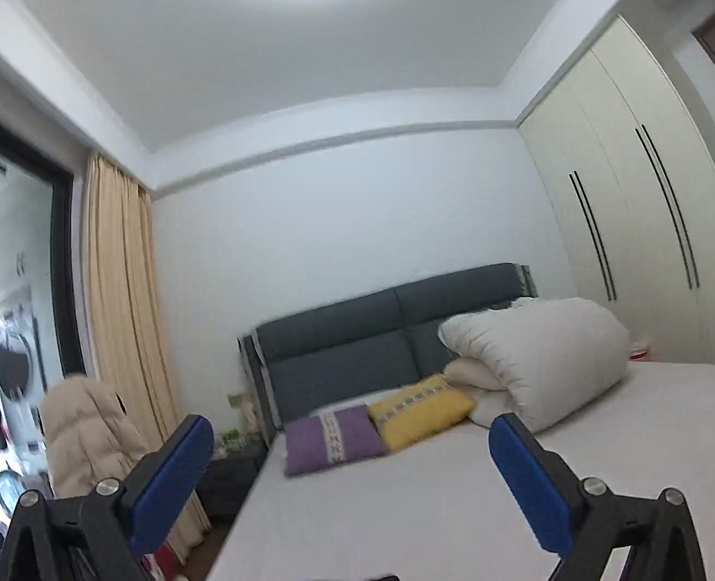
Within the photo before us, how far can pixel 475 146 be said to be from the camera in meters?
2.617

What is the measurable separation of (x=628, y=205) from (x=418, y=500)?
2.290 m

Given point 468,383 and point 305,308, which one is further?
point 305,308

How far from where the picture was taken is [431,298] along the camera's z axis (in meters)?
2.232

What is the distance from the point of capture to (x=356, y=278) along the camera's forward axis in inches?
92.89

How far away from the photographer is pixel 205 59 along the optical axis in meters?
1.585

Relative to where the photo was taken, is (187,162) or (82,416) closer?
(82,416)

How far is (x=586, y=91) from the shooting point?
1.670 metres

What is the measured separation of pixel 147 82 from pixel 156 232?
1193 mm

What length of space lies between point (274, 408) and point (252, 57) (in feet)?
7.548

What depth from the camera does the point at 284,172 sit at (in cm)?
244.9

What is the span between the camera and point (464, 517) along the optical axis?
2.056ft

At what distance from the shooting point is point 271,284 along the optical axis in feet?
7.594

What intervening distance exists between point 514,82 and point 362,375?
2754 mm

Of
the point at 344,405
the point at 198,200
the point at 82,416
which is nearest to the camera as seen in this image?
the point at 82,416

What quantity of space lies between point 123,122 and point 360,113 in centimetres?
182.2

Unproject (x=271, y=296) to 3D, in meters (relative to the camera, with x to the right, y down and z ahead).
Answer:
(-0.600, 0.040, 2.301)

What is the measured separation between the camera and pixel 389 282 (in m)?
2.369

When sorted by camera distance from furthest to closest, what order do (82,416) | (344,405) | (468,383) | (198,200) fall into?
1. (198,200)
2. (344,405)
3. (468,383)
4. (82,416)

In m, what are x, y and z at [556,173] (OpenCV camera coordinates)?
(1.699, -1.037, 2.415)

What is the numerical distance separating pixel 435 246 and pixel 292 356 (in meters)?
1.284

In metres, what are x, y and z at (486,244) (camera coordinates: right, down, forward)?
(1.002, -0.369, 2.473)

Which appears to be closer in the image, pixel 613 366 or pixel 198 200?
pixel 613 366
